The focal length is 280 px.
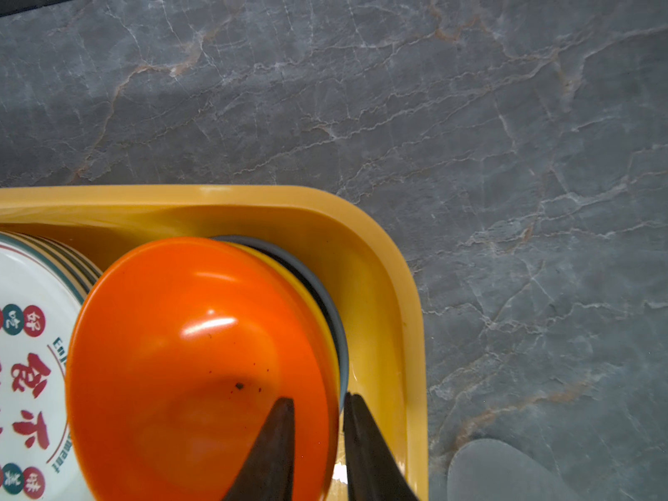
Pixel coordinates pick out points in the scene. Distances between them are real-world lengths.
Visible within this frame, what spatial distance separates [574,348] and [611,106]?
129 mm

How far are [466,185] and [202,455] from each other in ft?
0.616

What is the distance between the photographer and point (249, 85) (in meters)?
0.182

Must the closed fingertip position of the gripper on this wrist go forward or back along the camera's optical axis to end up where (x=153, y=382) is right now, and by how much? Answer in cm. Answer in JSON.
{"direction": "forward", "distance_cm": 2.3}

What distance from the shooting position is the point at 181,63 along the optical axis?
0.608 feet

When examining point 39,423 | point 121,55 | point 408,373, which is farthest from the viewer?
point 121,55

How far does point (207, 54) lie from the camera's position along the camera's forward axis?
0.604ft

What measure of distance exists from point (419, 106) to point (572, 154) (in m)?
0.089

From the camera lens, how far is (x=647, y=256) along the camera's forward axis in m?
0.166

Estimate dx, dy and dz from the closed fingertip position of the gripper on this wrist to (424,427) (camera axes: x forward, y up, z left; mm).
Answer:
(10, -10, -40)

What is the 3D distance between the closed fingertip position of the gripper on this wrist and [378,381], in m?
0.079

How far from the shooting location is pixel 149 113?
188 mm

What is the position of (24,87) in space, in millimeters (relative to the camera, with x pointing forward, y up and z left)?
(195, 114, 232)

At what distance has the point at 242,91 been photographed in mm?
182

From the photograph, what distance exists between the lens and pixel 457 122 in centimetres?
17.3

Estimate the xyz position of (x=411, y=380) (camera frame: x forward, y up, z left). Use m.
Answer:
(0.104, -0.044, -0.028)

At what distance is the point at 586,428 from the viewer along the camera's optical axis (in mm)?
169

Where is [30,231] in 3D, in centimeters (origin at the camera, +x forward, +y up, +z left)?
(15.5, 1.0, 18.0)

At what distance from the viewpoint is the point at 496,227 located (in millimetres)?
172

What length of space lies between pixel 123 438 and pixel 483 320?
0.622 ft

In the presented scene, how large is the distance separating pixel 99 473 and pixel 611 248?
26.9cm

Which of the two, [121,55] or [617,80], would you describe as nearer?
[617,80]

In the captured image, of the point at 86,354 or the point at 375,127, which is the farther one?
the point at 375,127

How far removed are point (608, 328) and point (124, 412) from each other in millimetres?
250

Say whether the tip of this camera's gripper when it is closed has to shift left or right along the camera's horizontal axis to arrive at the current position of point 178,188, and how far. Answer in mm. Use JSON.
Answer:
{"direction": "left", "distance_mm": 56}

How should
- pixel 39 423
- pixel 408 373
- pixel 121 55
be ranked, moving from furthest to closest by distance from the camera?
pixel 121 55, pixel 39 423, pixel 408 373
